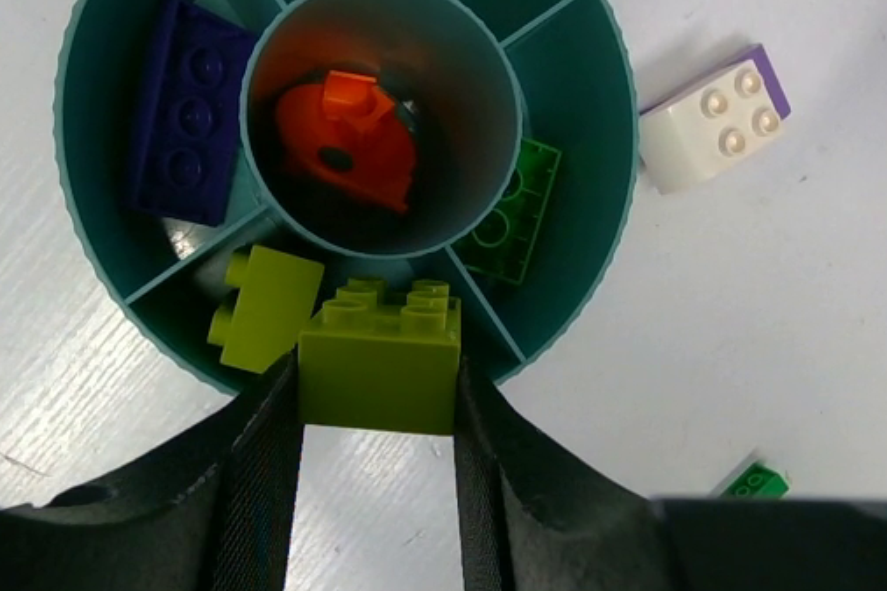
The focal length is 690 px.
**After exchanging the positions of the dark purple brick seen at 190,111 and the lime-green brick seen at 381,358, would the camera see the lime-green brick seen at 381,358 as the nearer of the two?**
No.

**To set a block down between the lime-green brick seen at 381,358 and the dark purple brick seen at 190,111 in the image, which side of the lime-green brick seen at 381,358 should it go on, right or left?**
Left.

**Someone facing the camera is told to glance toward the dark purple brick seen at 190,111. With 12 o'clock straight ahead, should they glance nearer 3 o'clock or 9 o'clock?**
3 o'clock.

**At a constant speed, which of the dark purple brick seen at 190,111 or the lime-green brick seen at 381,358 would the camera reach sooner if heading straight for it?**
The lime-green brick.

